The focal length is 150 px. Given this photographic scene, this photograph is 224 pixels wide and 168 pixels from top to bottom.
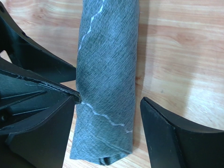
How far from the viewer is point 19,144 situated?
0.06 m

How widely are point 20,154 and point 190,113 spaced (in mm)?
164

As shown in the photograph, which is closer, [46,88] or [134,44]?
[46,88]

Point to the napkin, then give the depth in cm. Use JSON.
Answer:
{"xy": [107, 87], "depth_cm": 16.2}

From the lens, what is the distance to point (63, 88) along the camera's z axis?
5.59 inches

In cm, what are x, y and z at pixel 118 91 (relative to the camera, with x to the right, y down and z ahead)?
(0.7, 0.8, 16.2)

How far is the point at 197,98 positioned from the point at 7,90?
0.19m

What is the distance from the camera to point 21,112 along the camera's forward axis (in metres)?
0.14

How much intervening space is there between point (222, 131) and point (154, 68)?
14.3cm

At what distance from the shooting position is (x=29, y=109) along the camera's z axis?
0.14 metres

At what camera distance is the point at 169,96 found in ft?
0.57

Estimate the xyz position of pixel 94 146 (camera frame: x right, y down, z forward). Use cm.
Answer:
(-2.0, 7.0, 16.7)

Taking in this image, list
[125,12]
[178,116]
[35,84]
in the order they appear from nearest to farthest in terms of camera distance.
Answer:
[178,116]
[35,84]
[125,12]

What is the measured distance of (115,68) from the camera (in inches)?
6.29

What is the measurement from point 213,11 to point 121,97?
0.425 feet

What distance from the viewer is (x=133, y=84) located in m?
0.17

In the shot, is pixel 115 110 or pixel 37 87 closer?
pixel 37 87

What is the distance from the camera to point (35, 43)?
171 millimetres
